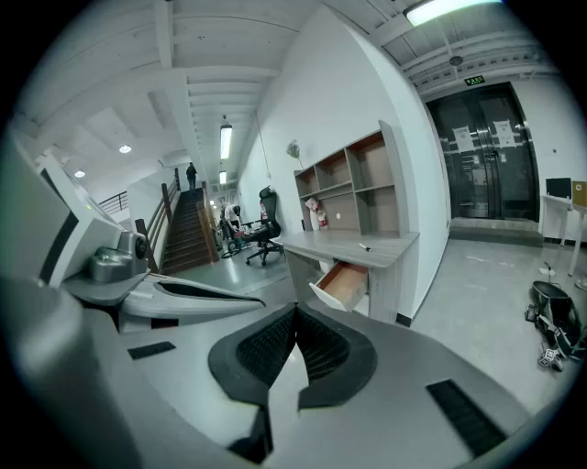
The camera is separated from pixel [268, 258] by 219 cm.
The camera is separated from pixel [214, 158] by 317 cm.
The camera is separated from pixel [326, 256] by 73 cm.
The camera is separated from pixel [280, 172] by 185 cm.
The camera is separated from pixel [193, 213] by 354 cm.
